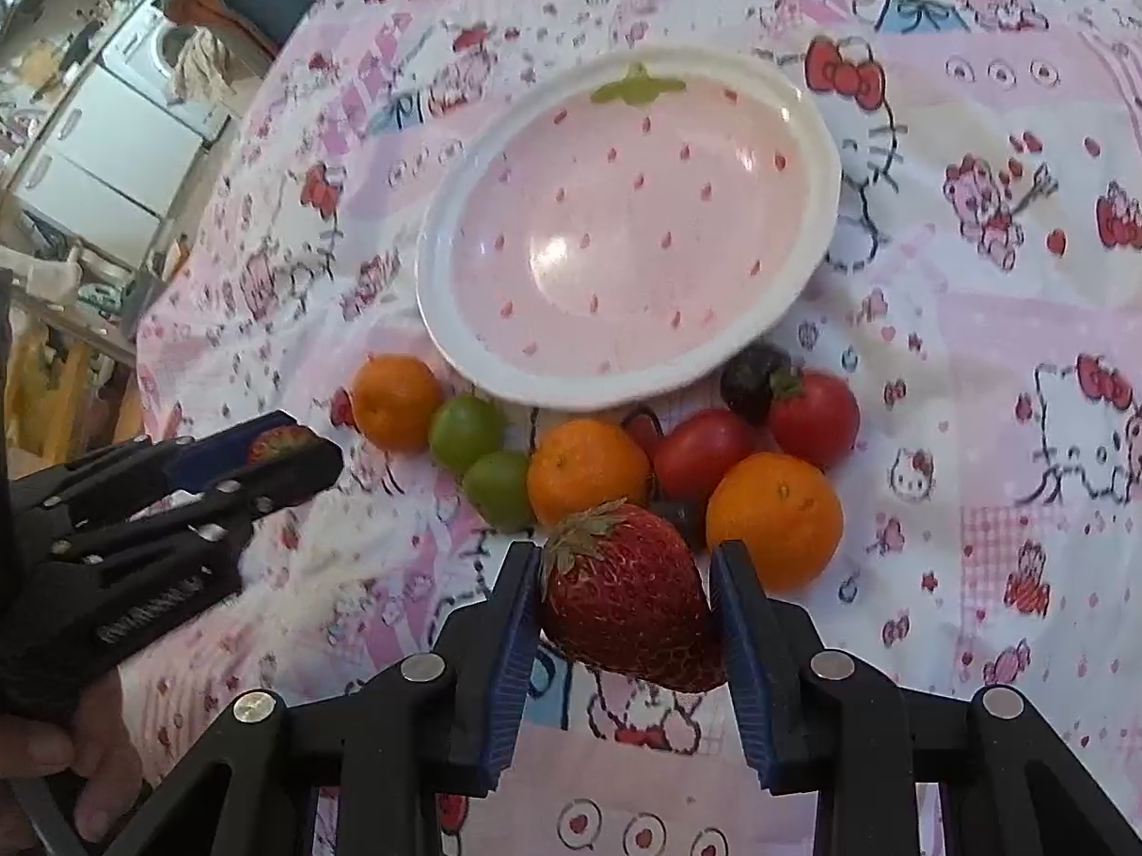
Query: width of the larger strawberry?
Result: about 1.2 inches
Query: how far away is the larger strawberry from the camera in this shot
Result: about 3.9 inches
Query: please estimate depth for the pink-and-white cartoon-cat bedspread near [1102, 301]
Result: about 6.3 inches
